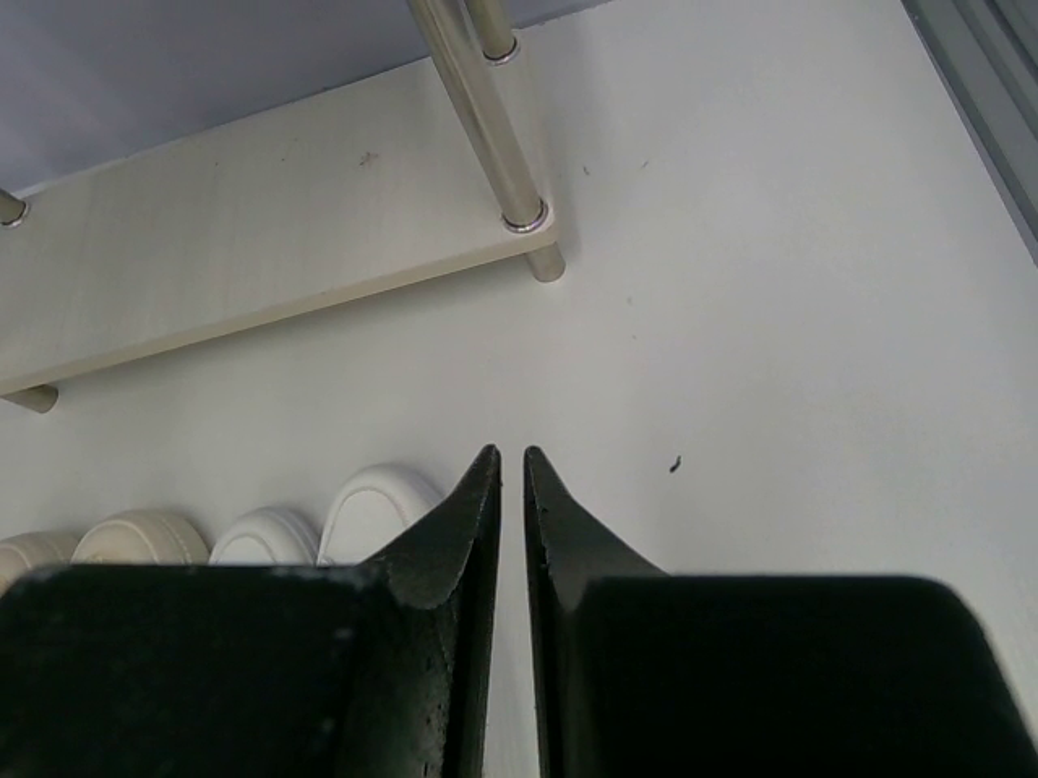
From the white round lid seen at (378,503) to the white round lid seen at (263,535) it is 0.079 m.
